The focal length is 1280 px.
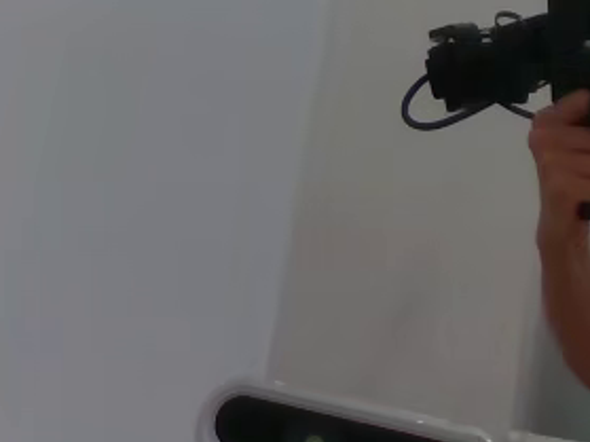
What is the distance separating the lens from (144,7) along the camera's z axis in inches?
34.81

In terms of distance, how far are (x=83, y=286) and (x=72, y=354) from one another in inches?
1.73

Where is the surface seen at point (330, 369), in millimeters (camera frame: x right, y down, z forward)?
(50, 208, 1824)

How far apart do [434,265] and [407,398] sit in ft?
0.63

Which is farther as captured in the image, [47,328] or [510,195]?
[510,195]

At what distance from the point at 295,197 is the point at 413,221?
99.6cm

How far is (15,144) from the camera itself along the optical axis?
85.2 cm

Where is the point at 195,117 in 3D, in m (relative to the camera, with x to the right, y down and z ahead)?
(-0.068, -0.071, 0.876)

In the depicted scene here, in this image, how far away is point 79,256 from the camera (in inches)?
33.23

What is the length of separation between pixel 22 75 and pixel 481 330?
43.52 inches

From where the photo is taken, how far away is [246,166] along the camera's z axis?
0.88 m

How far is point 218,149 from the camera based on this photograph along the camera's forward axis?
87.4 cm

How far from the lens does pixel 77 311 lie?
83.7 cm

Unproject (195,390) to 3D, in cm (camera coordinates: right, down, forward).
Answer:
(-6.4, 10.9, 83.9)

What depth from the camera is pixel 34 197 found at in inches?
33.34

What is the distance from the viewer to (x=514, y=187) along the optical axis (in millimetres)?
1873

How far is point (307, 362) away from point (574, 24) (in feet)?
3.19

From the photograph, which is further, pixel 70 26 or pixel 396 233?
pixel 396 233

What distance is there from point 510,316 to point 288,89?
3.375 ft

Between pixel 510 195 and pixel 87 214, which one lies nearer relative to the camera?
pixel 87 214

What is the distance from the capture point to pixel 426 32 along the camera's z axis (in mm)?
1899
